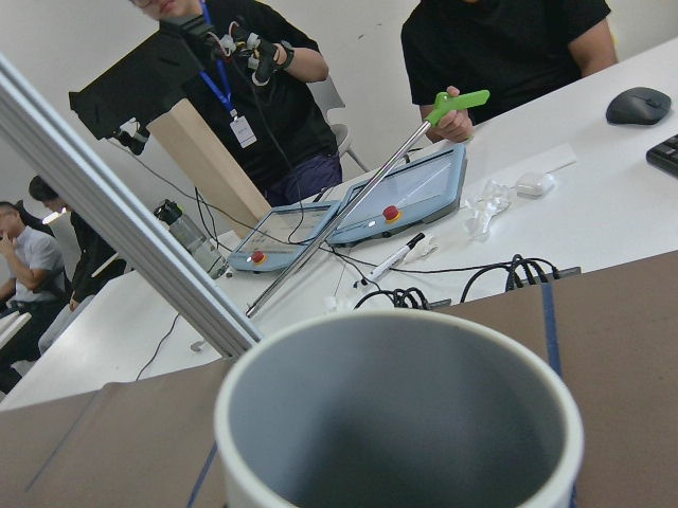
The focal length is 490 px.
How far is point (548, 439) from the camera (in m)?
0.12
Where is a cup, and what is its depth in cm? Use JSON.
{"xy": [394, 407], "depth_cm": 15.9}
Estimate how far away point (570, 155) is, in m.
0.84
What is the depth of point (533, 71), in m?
1.18
